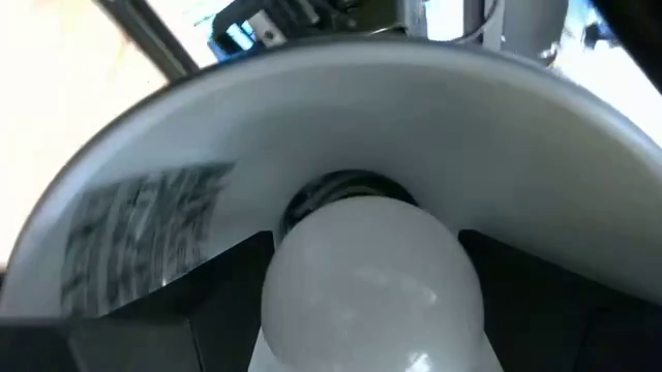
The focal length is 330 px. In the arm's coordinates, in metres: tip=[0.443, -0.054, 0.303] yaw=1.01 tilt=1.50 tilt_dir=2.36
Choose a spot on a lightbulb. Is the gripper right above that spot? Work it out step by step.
Lightbulb: at (370, 271)
Where the gripper would land: left of the picture
Gap right in the picture ≈ -0.017 m (measured in the arm's xy plane; from this camera angle, the point appears right of the landing spot)
Gap up in the picture ≈ -0.029 m
Picture right, in the arm's axes = (cos(yaw), sin(yaw)) = (cos(1.01), sin(1.01)) = (0.532, 0.847)
Picture up, in the arm's axes = (-sin(yaw), cos(yaw)) = (-0.847, 0.532)
Move = gap right * picture right + gap up * picture up = -0.017 * (0.532, 0.847) + (-0.029) * (-0.847, 0.532) = (0.016, -0.030) m
Target = tip + move = (0.443, -0.054) + (0.016, -0.030) = (0.459, -0.084) m
Length of the move = sqrt(0.016^2 + (-0.030)^2) = 0.034 m
Lined up (within 0.02 m)? 0.034 >= 0.02, so no
